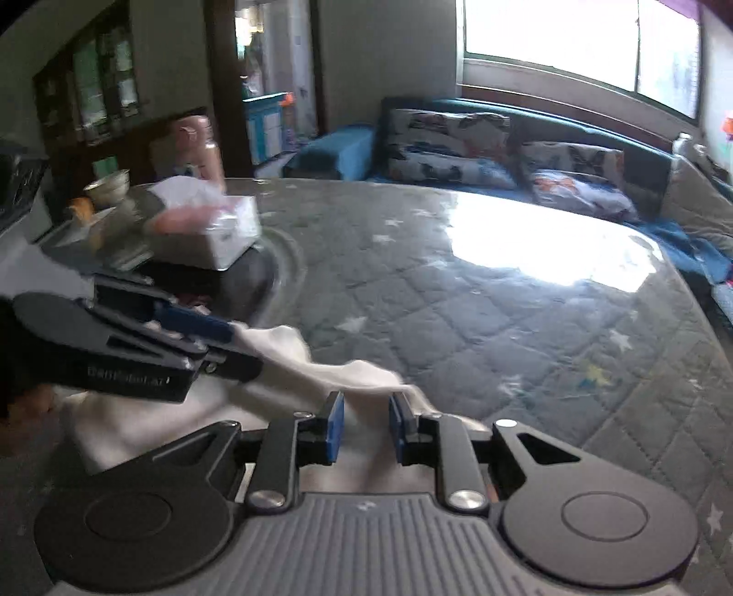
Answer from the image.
Prompt: distance from camera to the bowl seen at (x=108, y=186)?
A. 23 in
B. 13 in
C. 7 in
D. 42 in
Response: A.

Prompt: Checking: how far is pixel (x=275, y=33) from the pink bottle seen at (x=199, y=147)?
A. 505 in
B. 283 in
C. 159 in
Response: C.

Prompt: How far off is the pink bottle seen at (x=199, y=147) from whoever took this picture?
A. 11 in
B. 18 in
Response: B.

Prompt: Estimate the distance between the camera and pixel (x=391, y=102).
A. 170 in
B. 37 in
C. 62 in
D. 103 in
Response: C.

Prompt: Which is the more distant of pixel (x=370, y=166) and pixel (x=280, y=411)?
A. pixel (x=370, y=166)
B. pixel (x=280, y=411)
Response: A.

Prompt: For the log: distance between the bowl seen at (x=108, y=186) and pixel (x=420, y=175)?
A. 103 in
B. 49 in
C. 217 in
Response: B.

Prompt: I want to know how far pixel (x=321, y=317) is from the camera.
A. 11 in
B. 16 in
C. 33 in
D. 23 in
Response: A.

